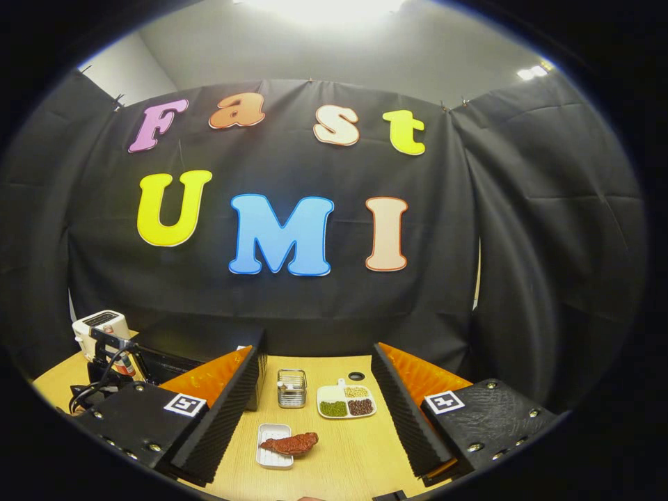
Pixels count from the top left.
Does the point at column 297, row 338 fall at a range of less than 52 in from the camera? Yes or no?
yes
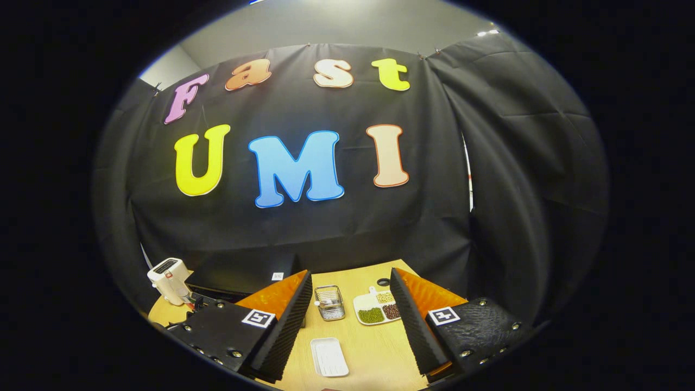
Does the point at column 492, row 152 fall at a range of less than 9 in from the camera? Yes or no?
no
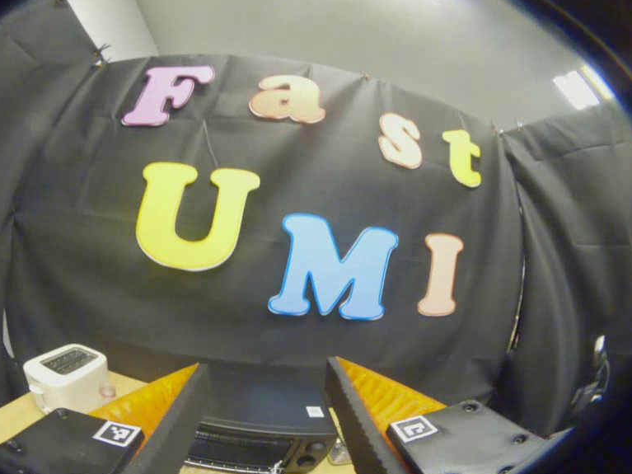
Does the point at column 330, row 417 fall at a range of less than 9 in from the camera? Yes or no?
no
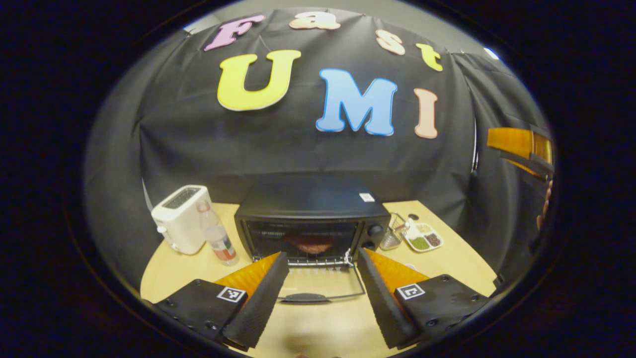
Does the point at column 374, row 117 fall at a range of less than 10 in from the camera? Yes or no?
no
